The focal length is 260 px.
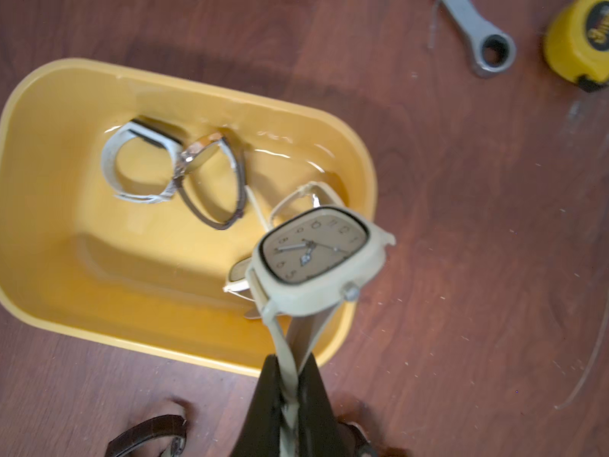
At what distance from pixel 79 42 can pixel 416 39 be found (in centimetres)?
29.2

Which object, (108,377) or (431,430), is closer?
(108,377)

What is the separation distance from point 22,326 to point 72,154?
0.152 metres

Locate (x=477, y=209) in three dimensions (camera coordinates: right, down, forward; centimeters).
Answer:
(15.5, -1.6, 23.8)

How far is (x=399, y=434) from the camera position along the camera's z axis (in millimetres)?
242

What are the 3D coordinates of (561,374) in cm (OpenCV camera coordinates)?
(23.8, 12.7, 25.0)

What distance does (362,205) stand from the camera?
0.564ft

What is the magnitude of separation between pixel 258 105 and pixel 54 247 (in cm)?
19.1

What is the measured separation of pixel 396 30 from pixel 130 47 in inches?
9.07

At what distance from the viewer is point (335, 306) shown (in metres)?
0.083

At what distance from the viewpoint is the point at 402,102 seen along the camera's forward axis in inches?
9.03

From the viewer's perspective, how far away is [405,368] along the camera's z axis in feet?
0.786

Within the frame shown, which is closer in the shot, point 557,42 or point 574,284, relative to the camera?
point 557,42

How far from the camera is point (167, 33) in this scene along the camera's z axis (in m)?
0.214

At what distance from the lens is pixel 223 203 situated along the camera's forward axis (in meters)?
0.220

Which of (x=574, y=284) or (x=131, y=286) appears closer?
(x=131, y=286)

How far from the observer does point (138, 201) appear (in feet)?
0.689

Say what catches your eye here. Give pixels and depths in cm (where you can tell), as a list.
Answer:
- watch [319,253]
- spanner [481,43]: 22.0 cm
- tape measure [591,35]: 20.8 cm
